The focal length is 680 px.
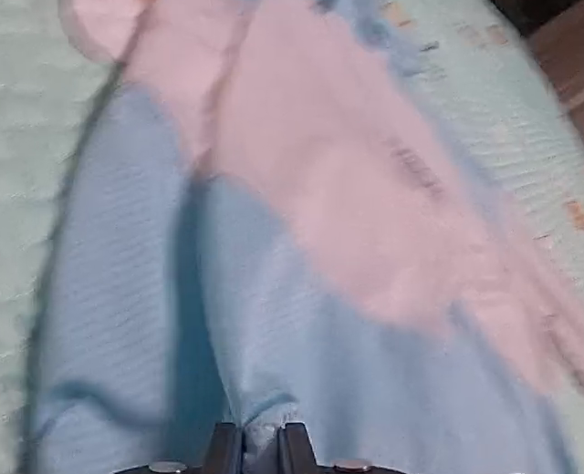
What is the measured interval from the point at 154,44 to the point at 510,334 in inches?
11.76

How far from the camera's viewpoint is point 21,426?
0.152 metres

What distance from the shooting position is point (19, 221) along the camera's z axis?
0.187 metres

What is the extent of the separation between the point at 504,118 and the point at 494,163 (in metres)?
0.228

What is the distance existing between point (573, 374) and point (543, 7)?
12.458 ft

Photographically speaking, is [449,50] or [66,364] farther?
[449,50]

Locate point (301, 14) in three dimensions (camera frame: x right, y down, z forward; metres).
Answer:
(0.007, -0.147, 0.433)

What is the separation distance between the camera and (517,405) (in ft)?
1.251

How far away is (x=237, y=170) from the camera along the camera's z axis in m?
0.269

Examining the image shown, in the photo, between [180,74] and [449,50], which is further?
[449,50]

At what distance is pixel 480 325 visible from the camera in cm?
40.0

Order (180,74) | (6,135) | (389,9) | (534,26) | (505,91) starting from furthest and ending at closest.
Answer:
(534,26) > (505,91) > (389,9) > (180,74) > (6,135)

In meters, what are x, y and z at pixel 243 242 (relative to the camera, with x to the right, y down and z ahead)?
(-0.017, 0.002, 0.241)

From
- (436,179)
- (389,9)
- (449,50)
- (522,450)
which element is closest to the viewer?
(522,450)

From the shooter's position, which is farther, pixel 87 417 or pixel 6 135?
pixel 6 135

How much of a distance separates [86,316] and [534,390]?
1.089 feet

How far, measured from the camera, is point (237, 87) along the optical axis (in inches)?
12.18

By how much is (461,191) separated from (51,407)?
0.416 metres

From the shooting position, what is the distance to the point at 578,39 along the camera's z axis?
292.2cm

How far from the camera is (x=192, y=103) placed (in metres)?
0.277

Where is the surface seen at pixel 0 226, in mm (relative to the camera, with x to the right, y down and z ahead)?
(-82, -4, 180)

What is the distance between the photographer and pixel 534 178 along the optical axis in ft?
2.714

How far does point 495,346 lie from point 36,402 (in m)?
0.310
